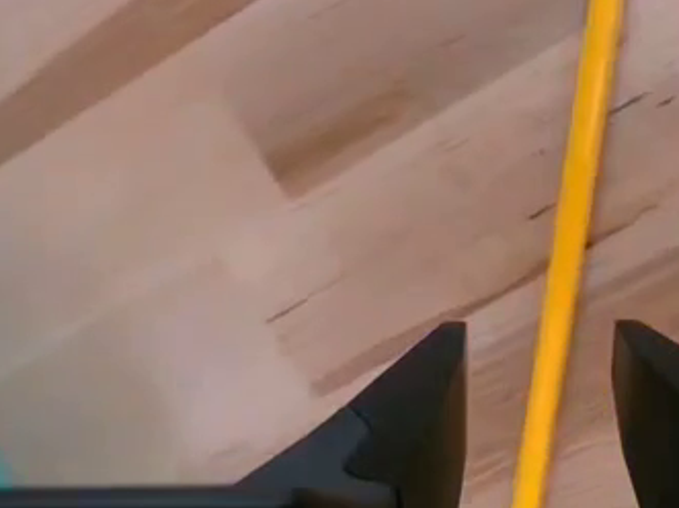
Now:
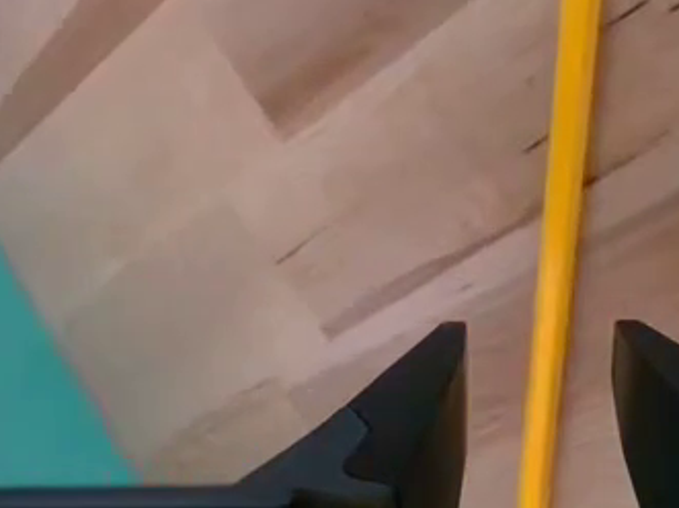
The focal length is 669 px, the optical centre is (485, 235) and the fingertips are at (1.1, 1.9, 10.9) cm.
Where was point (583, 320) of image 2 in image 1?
[577, 367]
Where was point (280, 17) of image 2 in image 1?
[299, 81]
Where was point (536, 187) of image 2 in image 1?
[541, 247]
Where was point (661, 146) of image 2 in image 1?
[650, 216]
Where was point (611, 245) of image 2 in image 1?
[603, 301]
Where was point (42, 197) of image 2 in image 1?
out of view
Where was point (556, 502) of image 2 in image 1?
out of view
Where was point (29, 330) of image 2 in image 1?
out of view
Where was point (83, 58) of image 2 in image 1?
[63, 103]
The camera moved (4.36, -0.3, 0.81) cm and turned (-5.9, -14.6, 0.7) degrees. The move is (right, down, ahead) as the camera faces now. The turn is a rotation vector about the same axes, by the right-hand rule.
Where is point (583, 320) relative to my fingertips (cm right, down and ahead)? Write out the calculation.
In image 1: (577, 367)
Lens distortion: small
Corrected for the turn = (577, 367) rotated by (5.9, 14.6, -0.7) degrees = (760, 301)
Disparity in x = 760 - 583 = 177 px
Pixels from centre = 760 - 485 = 275 px
Depth = (focal length × move right - pixels from centre × move ahead) / disparity = (669 × 4.36 - 275 × 0.81) / 177 = (2916.84 - 222.75) / 177 = 2694.09 / 177 = 15.2 cm
Right of the camera = (x - centre x) × depth / focal length = (583 - 485) × 15.2 / 669 = 2.2 cm
Down from the camera = (y - centre y) × depth / focal length = (320 - 235) × 15.2 / 669 = 1.9 cm
From the fingertips = (right, down, depth) - fingertips = (2.2, 1.9, 15.2) - (1.1, 1.9, 10.9) = (1.1, 0.0, 4.3) cm
Would closing now pinch that exact spot? no
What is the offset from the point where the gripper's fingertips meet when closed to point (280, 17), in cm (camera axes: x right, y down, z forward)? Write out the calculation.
In image 1: (299, 81)
Lens distortion: small
Corrected for the turn = (299, 81) rotated by (5.9, 14.6, -0.7) degrees = (469, 15)
Disparity in x = 469 - 280 = 189 px
Pixels from centre = 469 - 485 = -16 px
Depth = (focal length × move right - pixels from centre × move ahead) / disparity = (669 × 4.36 - (-16) × 0.81) / 189 = (2916.84 - (-12.96)) / 189 = 2929.8 / 189 = 15.5 cm
Right of the camera = (x - centre x) × depth / focal length = (280 - 485) × 15.5 / 669 = -4.7 cm
Down from the camera = (y - centre y) × depth / focal length = (17 - 235) × 15.5 / 669 = -5.1 cm
From the fingertips = (right, down, depth) - fingertips = (-4.7, -5.1, 15.5) - (1.1, 1.9, 10.9) = (-5.8, -7.0, 4.6) cm
Would closing now pinch that exact spot? no
